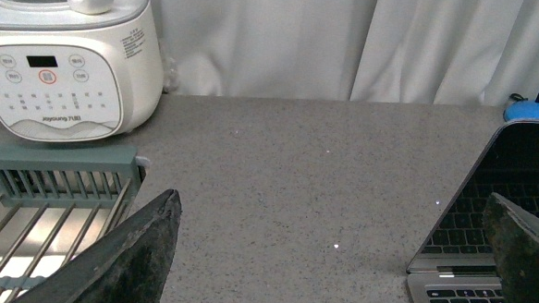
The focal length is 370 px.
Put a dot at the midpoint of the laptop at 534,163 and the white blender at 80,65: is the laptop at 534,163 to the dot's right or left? Right.
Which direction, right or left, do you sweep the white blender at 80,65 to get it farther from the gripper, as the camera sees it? Left.
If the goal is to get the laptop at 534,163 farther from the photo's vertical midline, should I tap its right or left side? Left.
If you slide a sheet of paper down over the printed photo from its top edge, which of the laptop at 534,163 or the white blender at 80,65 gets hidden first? The white blender.
